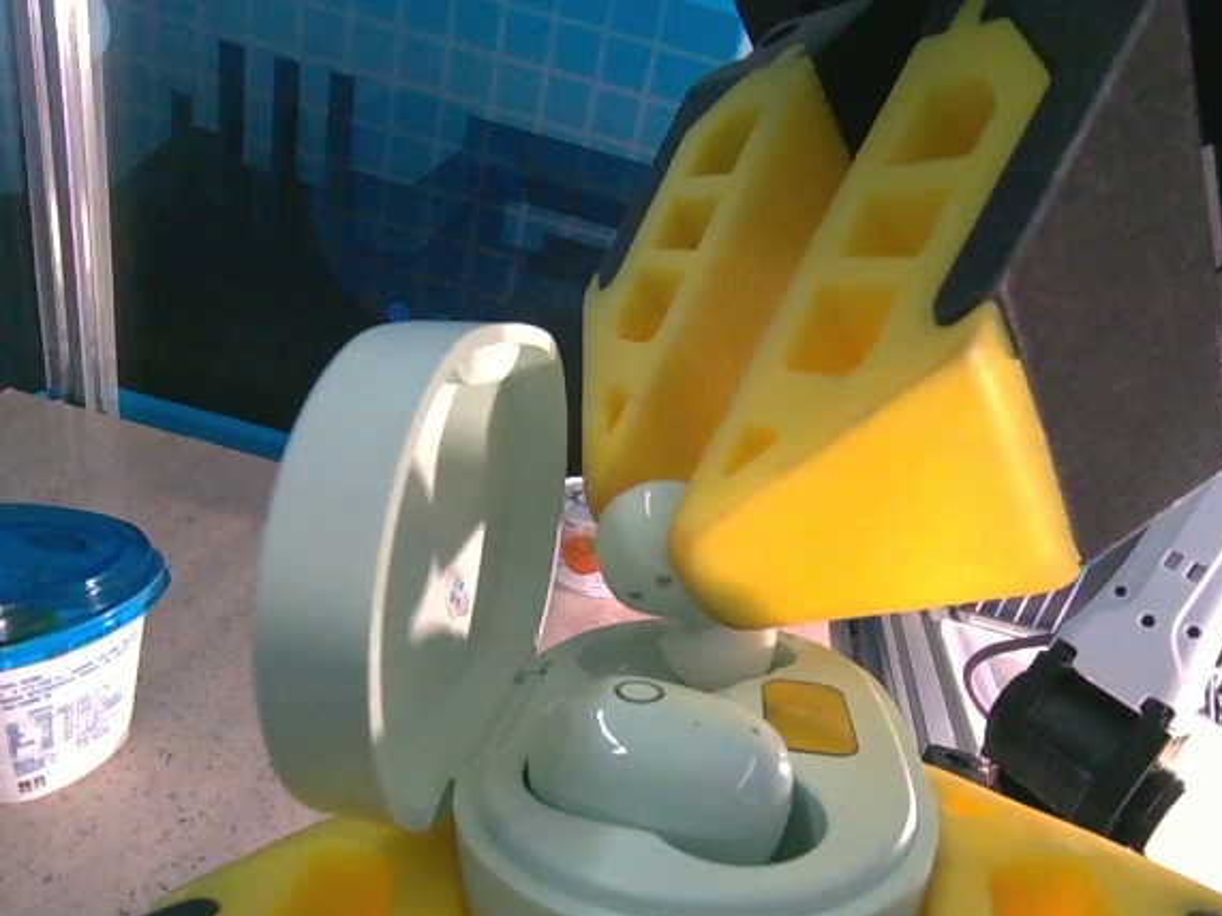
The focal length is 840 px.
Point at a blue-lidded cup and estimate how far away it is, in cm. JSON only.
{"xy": [65, 632], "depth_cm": 33.1}
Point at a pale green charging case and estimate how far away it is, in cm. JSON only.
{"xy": [707, 878], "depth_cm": 5.3}
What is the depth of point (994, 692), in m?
0.647
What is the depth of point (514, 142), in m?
0.627
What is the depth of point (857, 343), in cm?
8.2
